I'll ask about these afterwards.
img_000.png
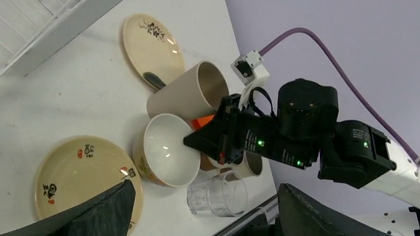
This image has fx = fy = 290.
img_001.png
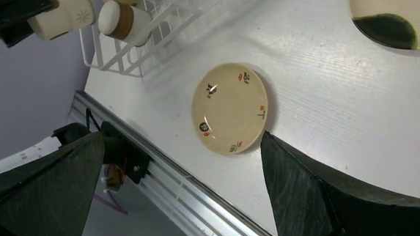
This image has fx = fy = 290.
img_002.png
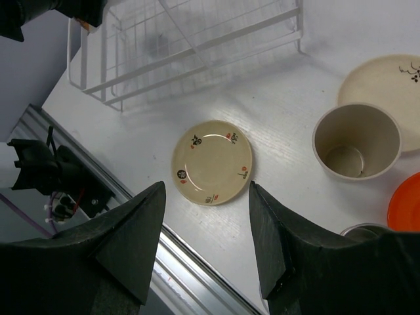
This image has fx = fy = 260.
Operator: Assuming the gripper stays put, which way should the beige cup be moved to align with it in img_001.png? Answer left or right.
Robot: right
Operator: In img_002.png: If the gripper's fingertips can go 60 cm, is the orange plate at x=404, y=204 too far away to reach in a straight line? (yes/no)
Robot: no
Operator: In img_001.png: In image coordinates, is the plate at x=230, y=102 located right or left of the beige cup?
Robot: right
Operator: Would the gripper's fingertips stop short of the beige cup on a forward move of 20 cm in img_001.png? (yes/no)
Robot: yes
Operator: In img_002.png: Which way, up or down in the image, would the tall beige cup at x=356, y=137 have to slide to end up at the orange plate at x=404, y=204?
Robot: down
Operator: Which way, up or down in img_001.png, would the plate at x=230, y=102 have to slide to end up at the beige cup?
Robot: up
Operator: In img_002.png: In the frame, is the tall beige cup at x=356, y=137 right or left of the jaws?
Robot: right
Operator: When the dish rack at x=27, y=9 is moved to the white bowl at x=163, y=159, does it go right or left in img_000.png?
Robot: right
